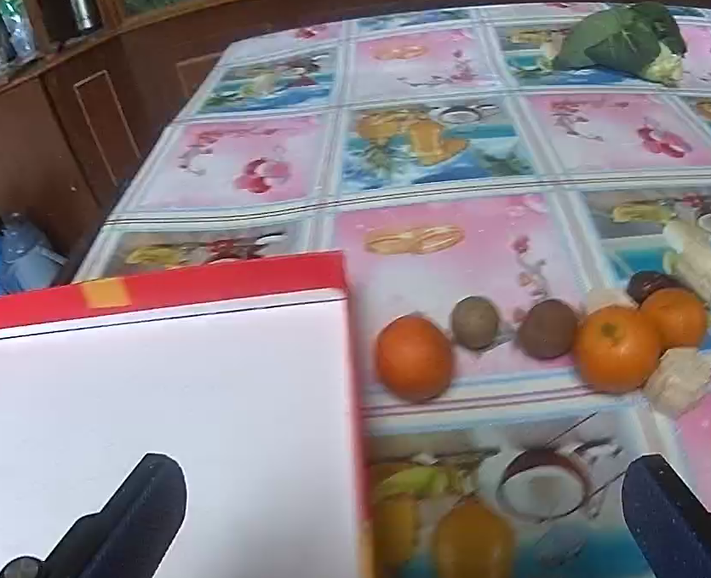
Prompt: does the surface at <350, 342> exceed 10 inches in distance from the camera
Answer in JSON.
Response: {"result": false}

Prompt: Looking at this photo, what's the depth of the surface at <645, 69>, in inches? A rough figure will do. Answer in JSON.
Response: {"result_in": 15}

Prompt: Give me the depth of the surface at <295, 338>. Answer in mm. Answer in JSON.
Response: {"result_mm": 234}

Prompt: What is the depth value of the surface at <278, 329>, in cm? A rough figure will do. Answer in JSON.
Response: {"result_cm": 24}

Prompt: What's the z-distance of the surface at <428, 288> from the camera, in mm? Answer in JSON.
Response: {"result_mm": 252}

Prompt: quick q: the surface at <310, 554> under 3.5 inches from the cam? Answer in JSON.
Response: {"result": false}

